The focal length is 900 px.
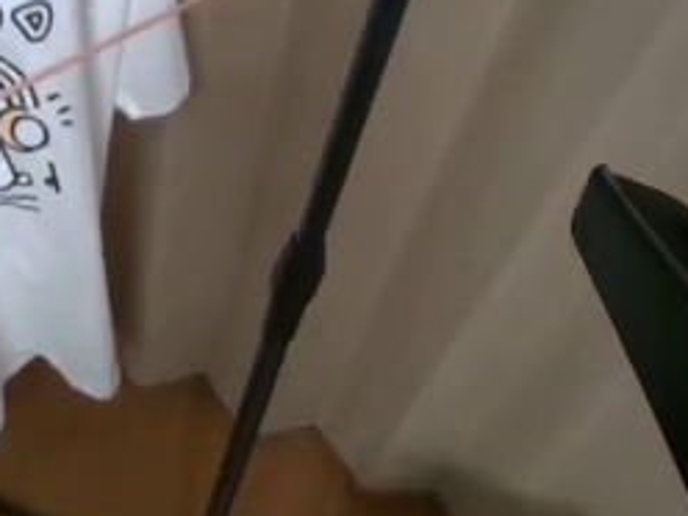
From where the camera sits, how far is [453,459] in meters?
1.389

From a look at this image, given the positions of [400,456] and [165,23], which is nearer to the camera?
[165,23]

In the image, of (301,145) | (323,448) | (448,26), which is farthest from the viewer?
(323,448)

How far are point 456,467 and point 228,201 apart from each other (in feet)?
1.789

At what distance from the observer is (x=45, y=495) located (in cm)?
129.6

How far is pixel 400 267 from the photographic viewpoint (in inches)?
46.98

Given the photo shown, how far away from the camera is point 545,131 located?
37.42 inches

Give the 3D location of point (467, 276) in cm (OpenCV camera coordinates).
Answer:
(13.9, 2.1, 110.4)

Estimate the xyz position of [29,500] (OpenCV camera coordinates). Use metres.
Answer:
(-0.462, 0.359, 1.281)

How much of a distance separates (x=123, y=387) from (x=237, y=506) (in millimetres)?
269

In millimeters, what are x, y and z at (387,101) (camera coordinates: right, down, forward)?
(42, -164, 969)

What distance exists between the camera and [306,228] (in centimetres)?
58.4

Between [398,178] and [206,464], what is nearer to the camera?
[398,178]

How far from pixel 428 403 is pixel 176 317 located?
14.74 inches

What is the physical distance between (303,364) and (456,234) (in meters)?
0.353

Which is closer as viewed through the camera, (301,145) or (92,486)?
(301,145)

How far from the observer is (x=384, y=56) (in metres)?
0.495

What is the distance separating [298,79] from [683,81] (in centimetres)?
38.3

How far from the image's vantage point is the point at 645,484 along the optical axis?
1289 millimetres

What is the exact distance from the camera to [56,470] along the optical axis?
4.358 ft

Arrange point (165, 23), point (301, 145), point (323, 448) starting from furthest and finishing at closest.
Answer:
point (323, 448), point (301, 145), point (165, 23)

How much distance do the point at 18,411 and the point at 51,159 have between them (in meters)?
0.743

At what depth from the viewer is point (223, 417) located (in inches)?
58.05
